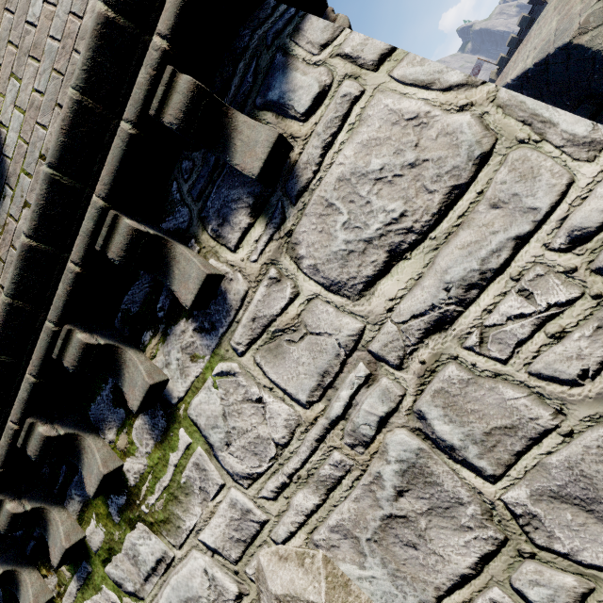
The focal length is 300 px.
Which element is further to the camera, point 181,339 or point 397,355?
point 181,339

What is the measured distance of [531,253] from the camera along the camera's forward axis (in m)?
1.53

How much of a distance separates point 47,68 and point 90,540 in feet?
13.2

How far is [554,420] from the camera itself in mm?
1531

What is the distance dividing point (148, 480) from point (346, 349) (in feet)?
7.02

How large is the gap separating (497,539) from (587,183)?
6.23 feet

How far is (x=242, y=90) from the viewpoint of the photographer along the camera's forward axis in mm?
2094

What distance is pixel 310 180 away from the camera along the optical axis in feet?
6.38

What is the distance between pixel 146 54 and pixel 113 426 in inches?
115

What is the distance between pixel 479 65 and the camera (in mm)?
54125

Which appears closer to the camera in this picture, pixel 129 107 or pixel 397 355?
pixel 397 355

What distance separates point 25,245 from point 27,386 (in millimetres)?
1178

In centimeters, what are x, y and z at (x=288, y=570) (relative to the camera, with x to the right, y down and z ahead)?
(-9, 183, 205)

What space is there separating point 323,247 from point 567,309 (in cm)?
131

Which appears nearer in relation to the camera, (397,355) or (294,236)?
(397,355)

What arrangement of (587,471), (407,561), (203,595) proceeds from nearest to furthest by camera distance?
(587,471), (407,561), (203,595)

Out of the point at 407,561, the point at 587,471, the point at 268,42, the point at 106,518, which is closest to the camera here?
the point at 587,471

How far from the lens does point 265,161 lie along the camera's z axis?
1863mm

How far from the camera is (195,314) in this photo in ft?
7.65

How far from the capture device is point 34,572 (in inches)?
128

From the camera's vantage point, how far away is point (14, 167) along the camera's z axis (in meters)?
2.31

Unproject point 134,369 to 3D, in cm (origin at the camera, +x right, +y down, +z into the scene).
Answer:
(-135, 55, 243)

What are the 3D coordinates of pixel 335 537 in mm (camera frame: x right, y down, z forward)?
(227, 1561, 1994)
